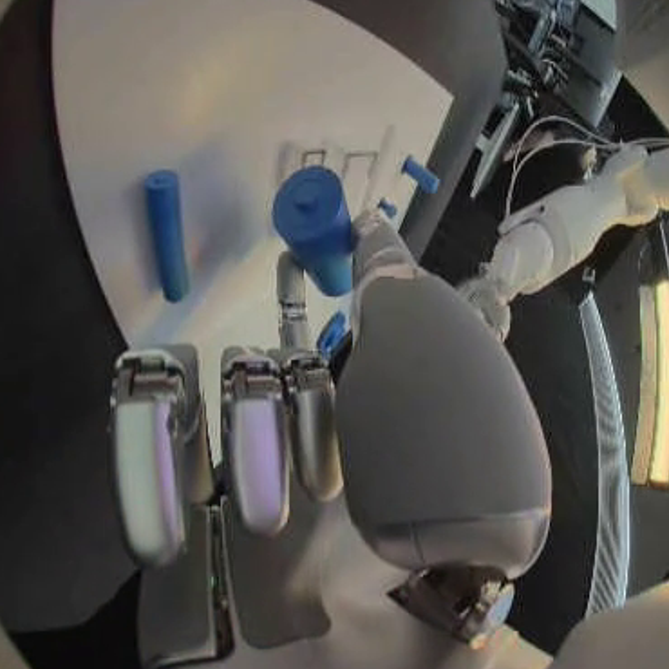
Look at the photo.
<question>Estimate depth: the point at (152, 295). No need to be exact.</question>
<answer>11 centimeters.</answer>
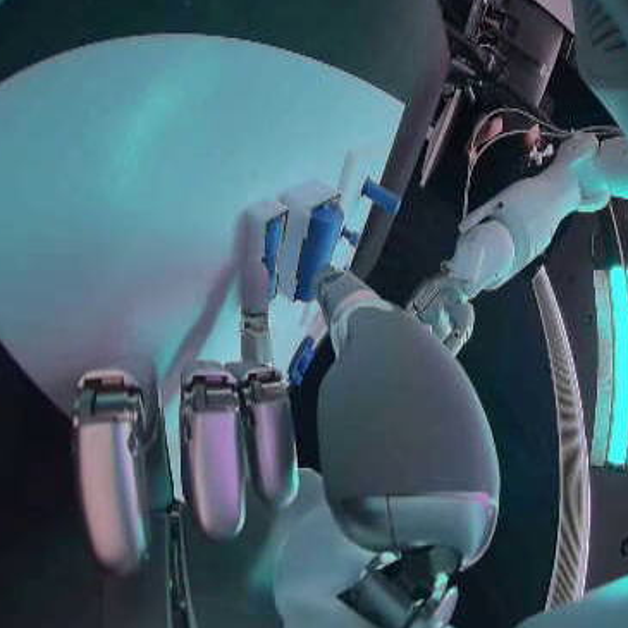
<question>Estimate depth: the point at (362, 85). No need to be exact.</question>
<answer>15 centimeters.</answer>
